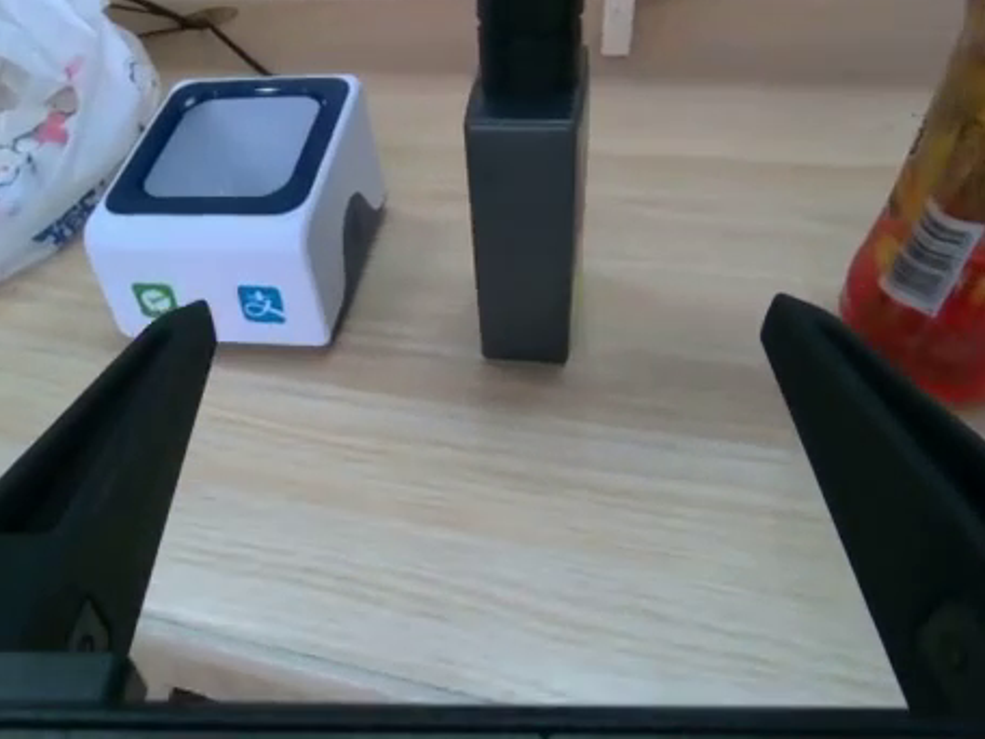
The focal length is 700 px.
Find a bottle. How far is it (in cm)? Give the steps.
Pixel: (528, 98)
Endpoints: (467, 162), (584, 162)
Size in pixels = 584 - 467 = 117 px
True size ≈ 3.5 cm
Distance = focal length * true size / size in pixels = 700 * 3.5 / 117 = 20.9 cm
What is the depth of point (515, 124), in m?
0.20
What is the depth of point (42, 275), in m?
0.35
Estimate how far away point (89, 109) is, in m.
0.39
